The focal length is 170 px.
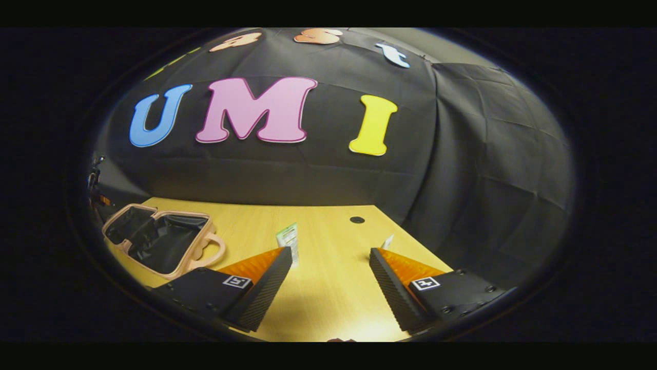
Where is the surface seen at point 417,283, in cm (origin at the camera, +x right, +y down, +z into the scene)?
(4.9, 5.9, 6.7)

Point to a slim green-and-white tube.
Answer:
(289,240)

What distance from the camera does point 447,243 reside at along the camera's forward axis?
646mm

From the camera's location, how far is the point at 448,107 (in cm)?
63.3

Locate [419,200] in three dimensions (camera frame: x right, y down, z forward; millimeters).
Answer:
(509, 72, 831)

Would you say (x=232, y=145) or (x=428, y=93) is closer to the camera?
(x=232, y=145)

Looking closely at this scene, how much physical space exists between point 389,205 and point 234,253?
71.1cm

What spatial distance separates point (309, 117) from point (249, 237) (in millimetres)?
454

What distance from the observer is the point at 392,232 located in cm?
53.5

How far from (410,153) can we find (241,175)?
0.722 meters

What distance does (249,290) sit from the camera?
0.217 ft

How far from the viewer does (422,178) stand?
0.783 m

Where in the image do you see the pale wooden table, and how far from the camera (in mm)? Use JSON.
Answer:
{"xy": [328, 293], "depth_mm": 269}

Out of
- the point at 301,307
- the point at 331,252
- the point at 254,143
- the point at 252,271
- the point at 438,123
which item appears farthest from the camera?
the point at 438,123

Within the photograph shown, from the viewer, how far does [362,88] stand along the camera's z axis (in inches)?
19.39

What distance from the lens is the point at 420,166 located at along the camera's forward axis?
745 millimetres

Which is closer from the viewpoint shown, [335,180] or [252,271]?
[252,271]

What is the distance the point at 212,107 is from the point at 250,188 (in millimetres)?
356

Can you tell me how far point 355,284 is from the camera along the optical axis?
0.300 m
